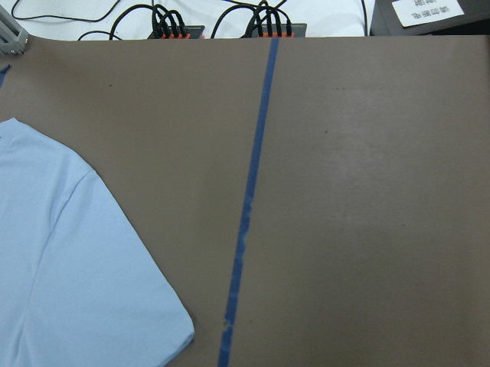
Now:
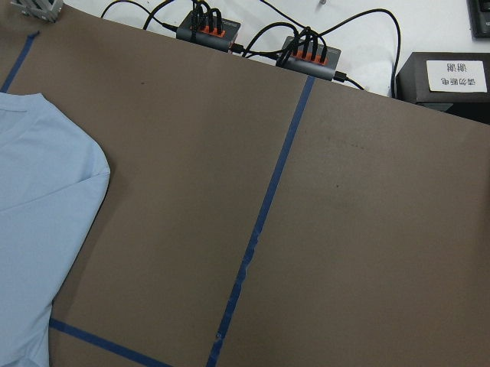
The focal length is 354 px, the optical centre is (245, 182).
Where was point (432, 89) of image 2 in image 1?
[405, 25]
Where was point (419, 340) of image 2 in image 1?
[465, 276]
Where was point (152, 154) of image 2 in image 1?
[127, 146]
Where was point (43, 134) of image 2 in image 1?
[18, 154]
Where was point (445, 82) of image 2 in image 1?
[417, 16]
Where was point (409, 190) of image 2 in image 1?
[405, 117]
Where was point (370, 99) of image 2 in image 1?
[341, 42]
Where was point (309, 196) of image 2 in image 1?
[298, 149]
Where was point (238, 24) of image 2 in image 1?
[202, 27]
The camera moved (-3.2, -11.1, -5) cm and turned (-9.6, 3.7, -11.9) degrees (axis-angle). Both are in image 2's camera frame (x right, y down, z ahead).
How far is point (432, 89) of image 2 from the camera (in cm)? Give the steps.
In image 1: (405, 25)
Lens distortion: small
With the camera's turn undone = (405, 25) rotated by (9.6, -3.7, 11.9) degrees = (427, -8)
Shift in y = -8 - 89 = -97 px
Pixels from centre = -8 - 182 = -190 px
Depth = (focal length · move down - pixels from centre · move ahead) / shift = (354 · (-11.1) - (-190) · (-5)) / (-97) = (-3929.4 - 950) / (-97) = -4879.4 / (-97) = 50.3 cm
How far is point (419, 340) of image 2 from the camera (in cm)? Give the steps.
In image 1: (465, 276)
Lens distortion: small
With the camera's turn undone = (465, 276) rotated by (9.6, -3.7, 11.9) degrees = (411, 250)
Shift in y = 250 - 340 = -90 px
Pixels from centre = 250 - 182 = 68 px
Depth = (focal length · move down - pixels from centre · move ahead) / shift = (354 · (-11.1) - 68 · (-5)) / (-90) = (-3929.4 - (-340)) / (-90) = -3589.4 / (-90) = 39.9 cm
